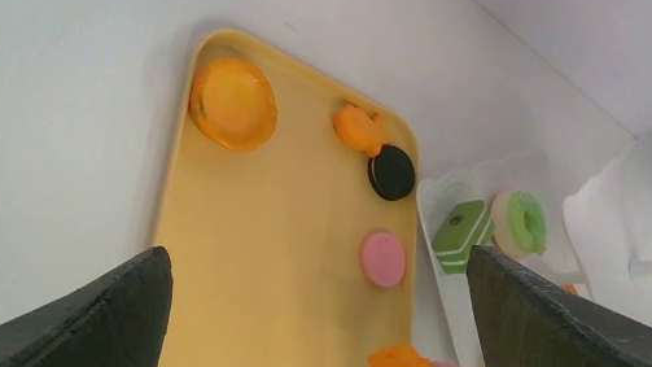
**is the robot's gripper to the right of the pink round?
[A] Yes [B] No**
B

**To back off from the small orange pastry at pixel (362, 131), should the gripper slide right or left?
[A] right [B] left**
B

**The pink round won't move. To reach it, does the small orange pastry go up or down in the image?
[A] up [B] down**
B

